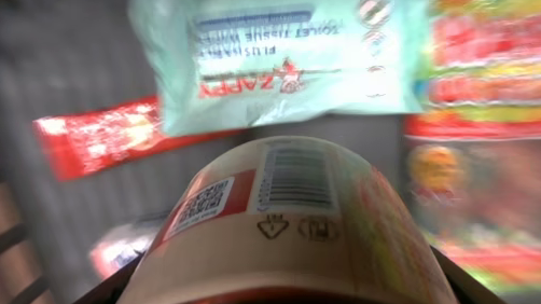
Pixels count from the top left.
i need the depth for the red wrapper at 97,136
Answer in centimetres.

approximately 18.9 cm

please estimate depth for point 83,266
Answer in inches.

approximately 8.8 in

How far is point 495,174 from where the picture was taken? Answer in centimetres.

approximately 16.8 cm

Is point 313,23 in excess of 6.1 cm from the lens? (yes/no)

yes

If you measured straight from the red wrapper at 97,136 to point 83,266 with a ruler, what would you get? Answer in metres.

approximately 0.089 m

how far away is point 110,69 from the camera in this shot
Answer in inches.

approximately 7.2 in

